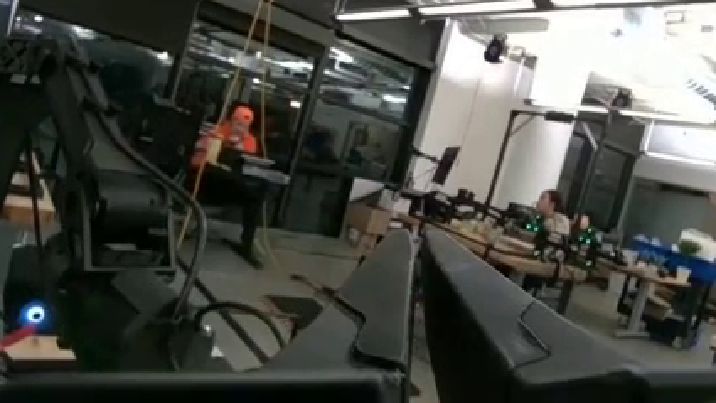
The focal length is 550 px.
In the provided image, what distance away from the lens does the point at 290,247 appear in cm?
318.1

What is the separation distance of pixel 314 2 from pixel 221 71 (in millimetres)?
575

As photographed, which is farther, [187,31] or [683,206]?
[683,206]

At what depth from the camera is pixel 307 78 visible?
2.779 meters

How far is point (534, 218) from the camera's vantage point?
2.682m

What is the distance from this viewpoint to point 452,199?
2734 mm

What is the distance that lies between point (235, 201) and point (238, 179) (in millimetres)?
242

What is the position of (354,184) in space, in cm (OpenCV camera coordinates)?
(-1.7, -10.0, 312.9)

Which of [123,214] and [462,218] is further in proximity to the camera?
[462,218]

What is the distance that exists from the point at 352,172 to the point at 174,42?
1.208 metres

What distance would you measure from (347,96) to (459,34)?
72.2cm

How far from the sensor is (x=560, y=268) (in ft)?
8.140

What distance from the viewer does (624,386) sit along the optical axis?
0.126 feet

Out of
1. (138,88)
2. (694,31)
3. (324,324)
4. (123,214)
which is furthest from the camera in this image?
(694,31)

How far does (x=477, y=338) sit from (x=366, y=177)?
313.6cm

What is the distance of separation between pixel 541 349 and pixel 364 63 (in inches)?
117.09

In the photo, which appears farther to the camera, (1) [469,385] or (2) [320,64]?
(2) [320,64]

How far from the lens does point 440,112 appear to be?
3.075m

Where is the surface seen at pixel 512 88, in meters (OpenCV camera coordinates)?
(0.909, -0.663, 3.171)

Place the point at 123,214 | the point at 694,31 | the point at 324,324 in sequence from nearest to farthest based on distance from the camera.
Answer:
the point at 324,324
the point at 123,214
the point at 694,31

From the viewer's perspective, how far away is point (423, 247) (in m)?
0.098

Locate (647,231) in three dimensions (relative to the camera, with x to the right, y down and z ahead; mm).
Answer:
(1867, 193, 3501)

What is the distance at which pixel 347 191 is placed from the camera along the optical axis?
3.164 metres
